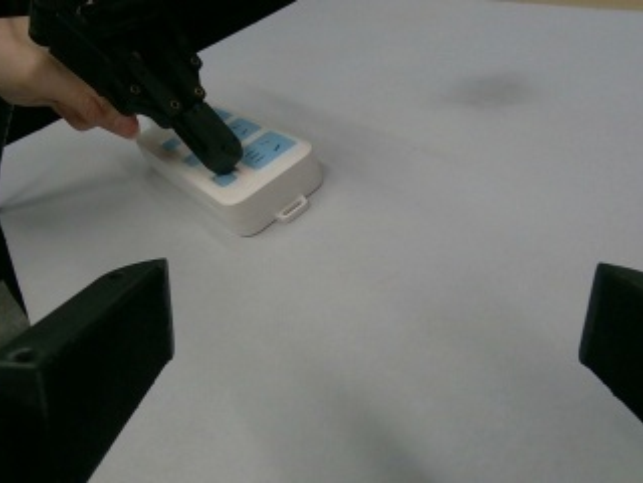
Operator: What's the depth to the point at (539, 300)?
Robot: 18.7 cm
